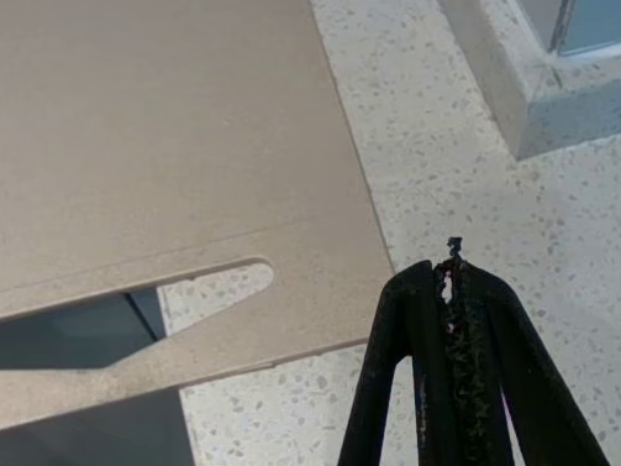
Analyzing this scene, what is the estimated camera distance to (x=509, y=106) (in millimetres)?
349

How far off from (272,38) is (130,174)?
98mm

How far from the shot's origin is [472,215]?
1.120ft

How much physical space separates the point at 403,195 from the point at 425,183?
0.01 metres

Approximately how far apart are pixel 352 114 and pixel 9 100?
0.519 feet

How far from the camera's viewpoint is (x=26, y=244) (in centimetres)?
34.4

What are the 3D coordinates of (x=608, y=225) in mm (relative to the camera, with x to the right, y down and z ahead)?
(127, -3, 336)

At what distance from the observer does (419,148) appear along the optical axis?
361 millimetres

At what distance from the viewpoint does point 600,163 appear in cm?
35.3

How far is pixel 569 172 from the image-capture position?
0.35 meters

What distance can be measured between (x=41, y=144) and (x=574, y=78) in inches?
9.21

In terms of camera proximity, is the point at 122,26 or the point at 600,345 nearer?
the point at 600,345

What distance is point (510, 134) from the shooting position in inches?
13.91

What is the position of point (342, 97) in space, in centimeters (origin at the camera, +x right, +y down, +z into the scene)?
(1.4, -6.2, 37.8)

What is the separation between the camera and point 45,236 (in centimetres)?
34.6

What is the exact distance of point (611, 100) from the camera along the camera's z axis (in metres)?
0.34

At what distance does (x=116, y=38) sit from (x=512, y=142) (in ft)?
0.64

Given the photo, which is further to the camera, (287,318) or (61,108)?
(61,108)

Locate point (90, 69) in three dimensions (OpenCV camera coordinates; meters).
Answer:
(-0.103, -0.075, 0.392)

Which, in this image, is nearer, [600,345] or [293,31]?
[600,345]

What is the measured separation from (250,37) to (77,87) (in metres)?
0.08
